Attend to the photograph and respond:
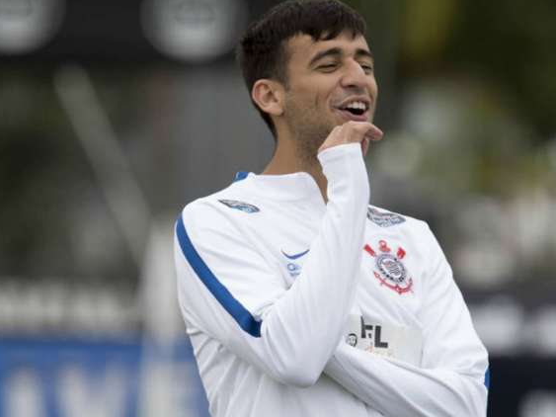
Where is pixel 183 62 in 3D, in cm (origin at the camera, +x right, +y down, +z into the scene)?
(-54, -84, 1869)

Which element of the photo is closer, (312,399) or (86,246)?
(312,399)

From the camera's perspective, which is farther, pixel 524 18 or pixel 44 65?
pixel 524 18

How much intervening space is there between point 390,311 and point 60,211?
61.4ft

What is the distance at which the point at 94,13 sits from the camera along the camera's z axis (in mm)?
18778

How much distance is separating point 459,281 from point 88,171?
7.89 metres

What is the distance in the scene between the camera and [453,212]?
34013mm

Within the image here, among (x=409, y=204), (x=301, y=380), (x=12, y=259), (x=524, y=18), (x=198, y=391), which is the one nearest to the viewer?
(x=301, y=380)

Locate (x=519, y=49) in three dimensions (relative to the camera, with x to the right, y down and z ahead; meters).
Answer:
(3.48, -2.28, 46.90)

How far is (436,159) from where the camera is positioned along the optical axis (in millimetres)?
50257

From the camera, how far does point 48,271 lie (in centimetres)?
2094

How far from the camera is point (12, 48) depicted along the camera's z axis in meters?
18.7

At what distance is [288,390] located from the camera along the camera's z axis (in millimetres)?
6196

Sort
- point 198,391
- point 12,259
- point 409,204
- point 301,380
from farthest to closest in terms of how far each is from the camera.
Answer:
1. point 409,204
2. point 12,259
3. point 198,391
4. point 301,380

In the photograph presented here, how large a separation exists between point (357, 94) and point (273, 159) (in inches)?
15.0

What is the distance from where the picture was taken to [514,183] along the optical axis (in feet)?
159

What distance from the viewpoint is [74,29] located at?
18.7 meters

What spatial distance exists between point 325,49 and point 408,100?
45764 mm

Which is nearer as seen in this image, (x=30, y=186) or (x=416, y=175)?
(x=30, y=186)

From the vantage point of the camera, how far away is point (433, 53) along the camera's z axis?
43697 millimetres

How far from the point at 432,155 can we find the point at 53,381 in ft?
114

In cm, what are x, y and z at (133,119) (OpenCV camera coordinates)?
(-102, -63, 2300)

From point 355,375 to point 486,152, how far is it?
44517 mm
